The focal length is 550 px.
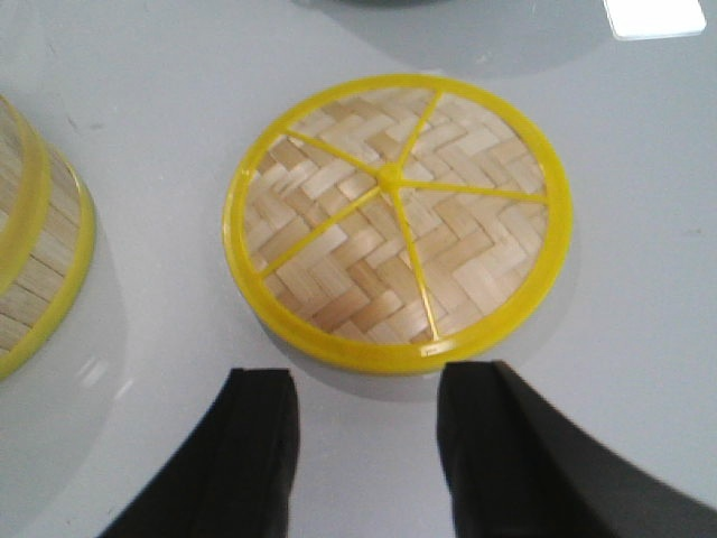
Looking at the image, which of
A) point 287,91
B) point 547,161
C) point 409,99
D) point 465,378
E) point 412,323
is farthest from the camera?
point 287,91

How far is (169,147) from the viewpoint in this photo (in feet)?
1.36

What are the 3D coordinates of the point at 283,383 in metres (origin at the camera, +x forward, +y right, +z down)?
(0.104, -0.013, 0.024)

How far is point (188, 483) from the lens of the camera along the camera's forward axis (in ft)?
0.26

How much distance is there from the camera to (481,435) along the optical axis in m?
0.09

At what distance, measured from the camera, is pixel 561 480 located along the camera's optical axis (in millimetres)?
74

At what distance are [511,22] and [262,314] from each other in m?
0.30

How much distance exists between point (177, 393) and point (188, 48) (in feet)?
0.94

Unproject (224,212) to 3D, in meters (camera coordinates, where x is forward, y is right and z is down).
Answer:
(0.364, -0.086, -0.029)

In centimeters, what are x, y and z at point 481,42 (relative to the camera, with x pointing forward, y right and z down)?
(43.5, 9.9, -16.7)

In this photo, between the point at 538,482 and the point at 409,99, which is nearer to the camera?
the point at 538,482

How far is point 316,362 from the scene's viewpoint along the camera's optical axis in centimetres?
33.3

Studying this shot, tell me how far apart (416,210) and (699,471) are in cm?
20.4

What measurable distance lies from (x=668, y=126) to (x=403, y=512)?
0.31 metres

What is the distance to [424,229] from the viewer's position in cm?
32.5

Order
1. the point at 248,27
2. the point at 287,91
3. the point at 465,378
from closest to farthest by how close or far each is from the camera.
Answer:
the point at 465,378 < the point at 287,91 < the point at 248,27

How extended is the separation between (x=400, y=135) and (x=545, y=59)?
14.7cm

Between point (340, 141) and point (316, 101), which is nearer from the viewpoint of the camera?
point (340, 141)

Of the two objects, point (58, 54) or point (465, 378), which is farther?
point (58, 54)

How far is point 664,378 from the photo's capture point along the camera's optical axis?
0.31 meters

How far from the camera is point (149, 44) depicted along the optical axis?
46.7 centimetres

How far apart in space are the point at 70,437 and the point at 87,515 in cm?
4.6

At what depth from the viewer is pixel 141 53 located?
0.46m
